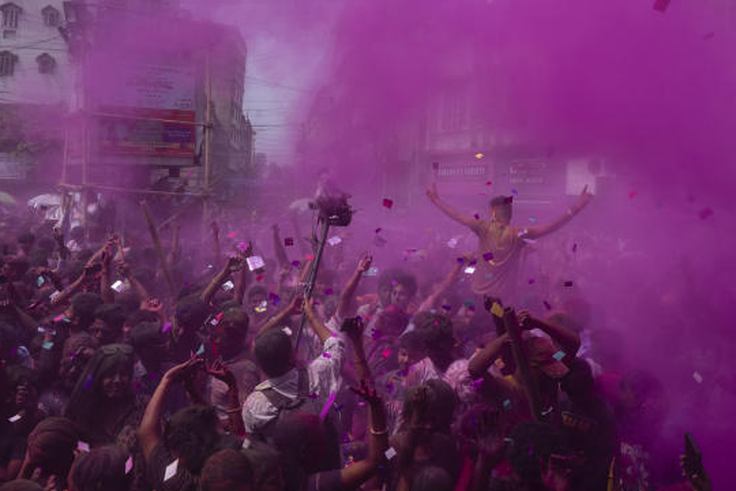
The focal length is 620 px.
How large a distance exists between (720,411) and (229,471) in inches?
126

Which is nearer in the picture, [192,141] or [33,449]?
[33,449]

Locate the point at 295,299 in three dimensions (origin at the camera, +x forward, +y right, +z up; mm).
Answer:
(5018, -564, -424)

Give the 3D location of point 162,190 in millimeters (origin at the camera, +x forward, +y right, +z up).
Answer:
(17271, -5504, 1513)

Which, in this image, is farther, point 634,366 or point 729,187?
point 729,187

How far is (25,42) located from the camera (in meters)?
42.3

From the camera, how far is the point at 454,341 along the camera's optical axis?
4200 millimetres

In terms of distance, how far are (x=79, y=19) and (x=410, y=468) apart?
599 inches

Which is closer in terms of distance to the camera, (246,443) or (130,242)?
(246,443)

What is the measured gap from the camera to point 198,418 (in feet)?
9.75

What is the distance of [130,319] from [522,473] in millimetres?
4015

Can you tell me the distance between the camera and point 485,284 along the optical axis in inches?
263

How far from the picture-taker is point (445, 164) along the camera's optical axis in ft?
57.4

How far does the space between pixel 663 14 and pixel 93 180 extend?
14001 millimetres

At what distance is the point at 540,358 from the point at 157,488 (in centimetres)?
204

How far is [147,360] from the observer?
4.50 metres

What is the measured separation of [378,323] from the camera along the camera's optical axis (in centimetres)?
537

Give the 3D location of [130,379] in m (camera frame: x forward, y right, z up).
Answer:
(3.84, -1.40, -0.80)

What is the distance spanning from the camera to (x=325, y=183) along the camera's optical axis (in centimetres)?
797

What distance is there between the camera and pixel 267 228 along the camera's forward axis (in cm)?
1437

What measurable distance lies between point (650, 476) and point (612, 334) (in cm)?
158

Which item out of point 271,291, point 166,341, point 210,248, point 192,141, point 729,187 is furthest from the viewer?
point 192,141

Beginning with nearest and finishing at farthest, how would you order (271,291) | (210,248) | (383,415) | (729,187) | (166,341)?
(383,415) < (166,341) < (729,187) < (271,291) < (210,248)
